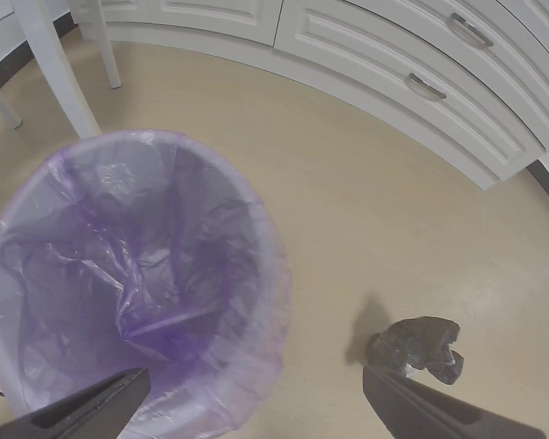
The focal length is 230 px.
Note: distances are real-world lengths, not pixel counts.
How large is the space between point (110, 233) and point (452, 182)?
83.5cm

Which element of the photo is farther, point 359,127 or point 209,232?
point 359,127

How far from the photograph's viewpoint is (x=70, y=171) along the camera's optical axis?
153 mm

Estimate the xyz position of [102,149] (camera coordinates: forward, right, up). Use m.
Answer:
(0.163, -0.141, 0.063)

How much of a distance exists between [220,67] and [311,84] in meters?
0.268

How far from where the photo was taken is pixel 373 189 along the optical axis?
52.8cm

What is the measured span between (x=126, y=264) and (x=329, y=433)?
40.9cm

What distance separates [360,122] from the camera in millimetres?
633

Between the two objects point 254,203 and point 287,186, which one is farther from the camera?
point 287,186

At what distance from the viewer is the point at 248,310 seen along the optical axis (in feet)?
0.437

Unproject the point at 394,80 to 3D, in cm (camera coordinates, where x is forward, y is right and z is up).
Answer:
(53.7, 31.2, 36.3)

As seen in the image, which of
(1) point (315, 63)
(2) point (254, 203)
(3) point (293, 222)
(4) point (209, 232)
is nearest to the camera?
(2) point (254, 203)

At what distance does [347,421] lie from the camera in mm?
303

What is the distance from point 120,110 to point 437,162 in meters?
0.898

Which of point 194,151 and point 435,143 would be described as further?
point 435,143

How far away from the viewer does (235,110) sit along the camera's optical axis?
1.810 ft

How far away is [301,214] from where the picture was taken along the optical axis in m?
0.456

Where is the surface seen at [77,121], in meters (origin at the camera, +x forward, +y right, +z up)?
(0.236, -0.253, 0.141)

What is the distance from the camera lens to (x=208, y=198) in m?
0.179

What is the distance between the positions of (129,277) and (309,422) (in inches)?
13.99

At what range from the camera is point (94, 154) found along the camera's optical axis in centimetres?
16.2

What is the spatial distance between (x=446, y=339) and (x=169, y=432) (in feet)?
1.024

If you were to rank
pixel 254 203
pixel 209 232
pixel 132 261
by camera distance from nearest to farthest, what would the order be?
pixel 254 203, pixel 209 232, pixel 132 261
